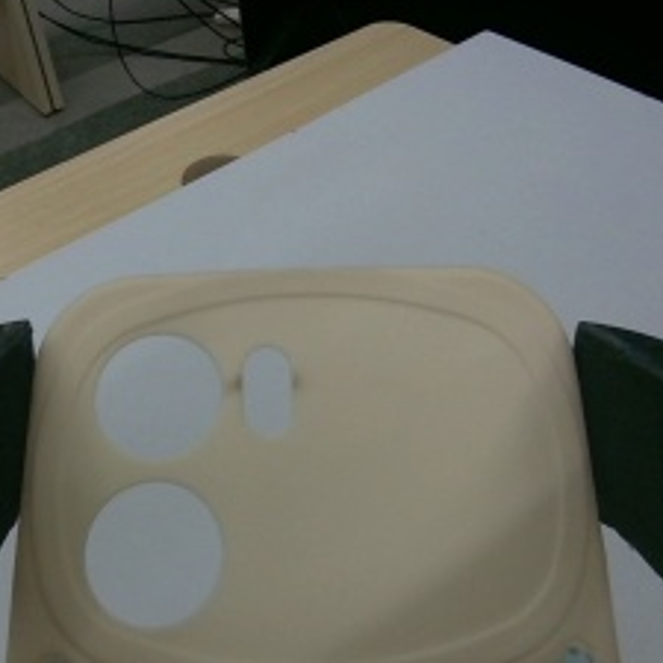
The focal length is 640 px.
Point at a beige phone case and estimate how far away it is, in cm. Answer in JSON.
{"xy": [310, 493], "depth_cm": 8.3}
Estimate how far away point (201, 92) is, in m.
1.653
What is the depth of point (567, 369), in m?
0.087
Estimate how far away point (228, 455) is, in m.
0.085
